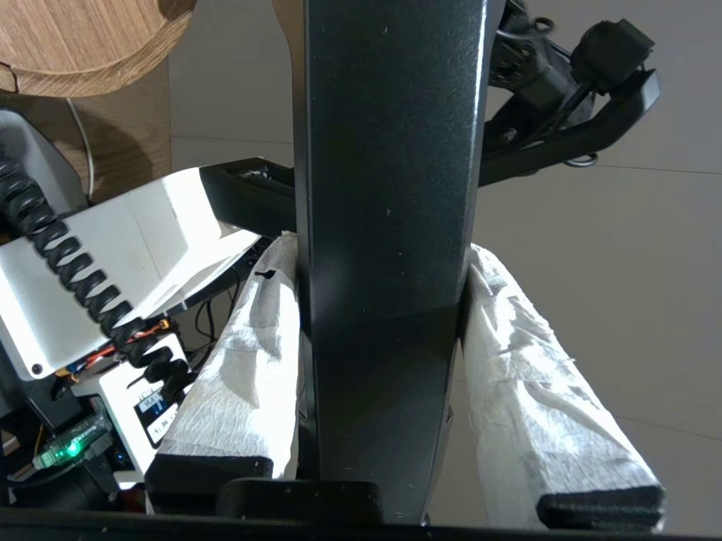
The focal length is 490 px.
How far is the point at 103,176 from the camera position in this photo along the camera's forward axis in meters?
1.07

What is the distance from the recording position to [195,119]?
121.4 cm

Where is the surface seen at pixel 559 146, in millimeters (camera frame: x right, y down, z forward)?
(117, -74, 297)

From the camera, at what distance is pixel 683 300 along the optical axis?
941 millimetres

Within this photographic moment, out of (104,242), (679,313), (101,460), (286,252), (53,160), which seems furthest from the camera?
(679,313)

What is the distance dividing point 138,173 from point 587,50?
3.664 feet

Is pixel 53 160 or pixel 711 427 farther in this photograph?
pixel 711 427

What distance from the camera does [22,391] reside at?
44.0cm

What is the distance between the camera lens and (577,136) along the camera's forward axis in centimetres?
28.9

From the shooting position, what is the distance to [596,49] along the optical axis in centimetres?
26.4

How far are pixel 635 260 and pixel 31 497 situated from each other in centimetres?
101.7

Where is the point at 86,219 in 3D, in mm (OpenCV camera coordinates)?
(-223, -41, 384)

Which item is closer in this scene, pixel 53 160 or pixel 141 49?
pixel 141 49

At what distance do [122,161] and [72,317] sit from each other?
785 millimetres

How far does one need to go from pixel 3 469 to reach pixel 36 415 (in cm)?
6.7

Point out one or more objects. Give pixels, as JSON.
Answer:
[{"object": "long glossy black plastic handset", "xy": [387, 188]}]

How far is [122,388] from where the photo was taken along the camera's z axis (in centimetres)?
49.1

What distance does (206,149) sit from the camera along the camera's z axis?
1.22m
